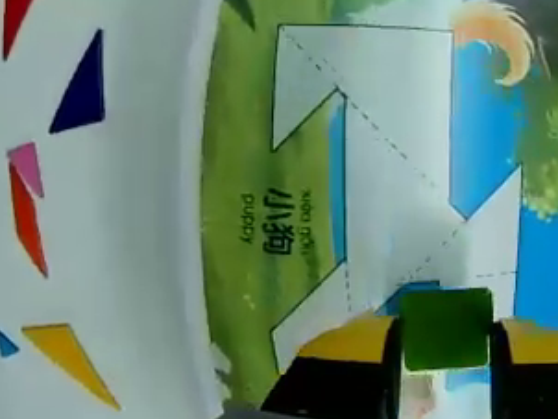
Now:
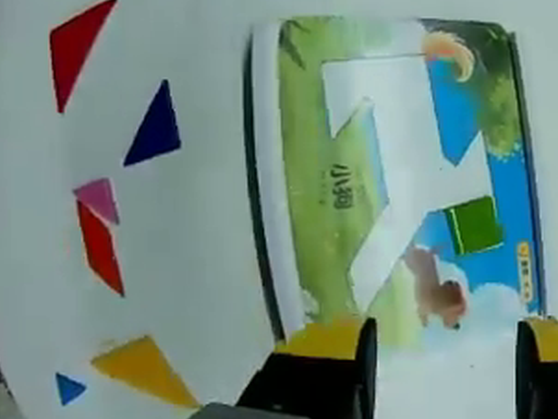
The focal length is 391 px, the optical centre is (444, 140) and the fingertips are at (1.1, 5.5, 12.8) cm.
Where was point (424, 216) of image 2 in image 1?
[397, 287]
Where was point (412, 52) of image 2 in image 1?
[434, 26]
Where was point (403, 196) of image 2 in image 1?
[370, 255]
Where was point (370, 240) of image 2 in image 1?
[309, 303]
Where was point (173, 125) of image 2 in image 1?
[100, 89]
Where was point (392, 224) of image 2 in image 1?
[346, 289]
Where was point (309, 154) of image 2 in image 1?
[237, 165]
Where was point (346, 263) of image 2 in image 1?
[271, 324]
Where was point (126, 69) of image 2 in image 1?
[68, 13]
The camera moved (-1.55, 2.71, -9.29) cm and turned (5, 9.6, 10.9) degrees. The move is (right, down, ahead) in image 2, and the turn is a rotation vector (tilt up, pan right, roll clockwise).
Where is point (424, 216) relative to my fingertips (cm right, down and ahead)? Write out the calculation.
In image 1: (397, 287)
Lens distortion: small
Without the rotation = (397, 287) rotated by (-5, -9.6, -10.9) degrees = (360, 346)
Shift in y = 346 - 216 = 130 px
Pixels from centre = 346 - 140 = 206 px
Depth = (focal length * move down - pixels from centre * move ahead) / shift = (391 * 2.71 - 206 * (-9.29)) / 130 = (1059.61 - (-1913.74)) / 130 = 2973.35 / 130 = 22.9 cm
Right of the camera = (x - centre x) * depth / focal length = (424 - 444) * 22.9 / 391 = -1.2 cm
Down from the camera = (y - centre y) * depth / focal length = (216 - 140) * 22.9 / 391 = 4.5 cm
Offset = (right, down, depth) - fingertips = (-1.2, 4.5, 22.9) - (1.1, 5.5, 12.8) = (-2.3, -1.0, 10.1) cm
Between the fingers? no
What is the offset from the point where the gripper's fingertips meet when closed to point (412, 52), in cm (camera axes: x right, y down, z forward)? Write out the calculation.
In image 1: (434, 26)
Lens distortion: small
Without the rotation = (434, 26) rotated by (-5, -9.6, -10.9) degrees = (350, 70)
Shift in x = 350 - 412 = -62 px
Pixels from centre = 350 - 444 = -94 px
Depth = (focal length * move right - pixels from centre * move ahead) / shift = (391 * (-1.55) - (-94) * (-9.29)) / (-62) = (-606.05 - 873.26) / (-62) = -1479.31 / (-62) = 23.9 cm
Right of the camera = (x - centre x) * depth / focal length = (412 - 444) * 23.9 / 391 = -2.0 cm
Down from the camera = (y - centre y) * depth / focal length = (52 - 140) * 23.9 / 391 = -5.4 cm
Offset = (right, down, depth) - fingertips = (-2.0, -5.4, 23.9) - (1.1, 5.5, 12.8) = (-3.1, -10.9, 11.1) cm
Between the fingers? no
